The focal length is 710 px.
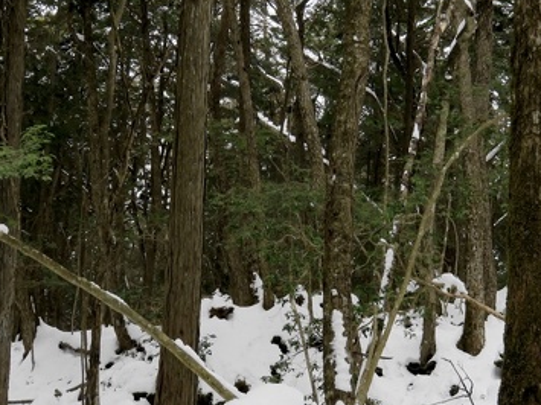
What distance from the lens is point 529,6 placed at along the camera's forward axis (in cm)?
494

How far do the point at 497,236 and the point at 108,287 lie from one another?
62.5 feet

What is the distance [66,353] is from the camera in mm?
17574

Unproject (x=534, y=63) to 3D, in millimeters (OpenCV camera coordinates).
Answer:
(1861, -985, 4874)

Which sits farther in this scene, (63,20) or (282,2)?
(63,20)

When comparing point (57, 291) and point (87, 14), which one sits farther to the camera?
point (57, 291)

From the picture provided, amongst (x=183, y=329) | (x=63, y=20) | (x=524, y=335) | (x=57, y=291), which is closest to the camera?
(x=524, y=335)

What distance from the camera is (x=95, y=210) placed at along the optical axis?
12404 millimetres

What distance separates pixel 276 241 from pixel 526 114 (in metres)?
6.06

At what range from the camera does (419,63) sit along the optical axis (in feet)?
51.3

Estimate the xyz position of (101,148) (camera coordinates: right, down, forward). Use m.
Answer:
(-2.71, -0.88, 11.85)

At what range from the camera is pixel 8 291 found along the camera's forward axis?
39.5ft

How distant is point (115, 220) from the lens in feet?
49.0

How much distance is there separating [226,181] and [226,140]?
0.95 metres

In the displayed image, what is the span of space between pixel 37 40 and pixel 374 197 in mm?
8754

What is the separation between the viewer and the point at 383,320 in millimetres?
8194

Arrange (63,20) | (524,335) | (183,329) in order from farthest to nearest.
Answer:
(63,20) > (183,329) > (524,335)

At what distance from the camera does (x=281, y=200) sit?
10.6 metres

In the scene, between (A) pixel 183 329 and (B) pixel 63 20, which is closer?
(A) pixel 183 329

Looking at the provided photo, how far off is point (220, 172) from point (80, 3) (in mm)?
4734

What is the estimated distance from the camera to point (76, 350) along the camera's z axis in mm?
17468

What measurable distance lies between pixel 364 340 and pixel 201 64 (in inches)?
221

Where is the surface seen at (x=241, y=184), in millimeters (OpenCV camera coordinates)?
(-592, -379, 15318)
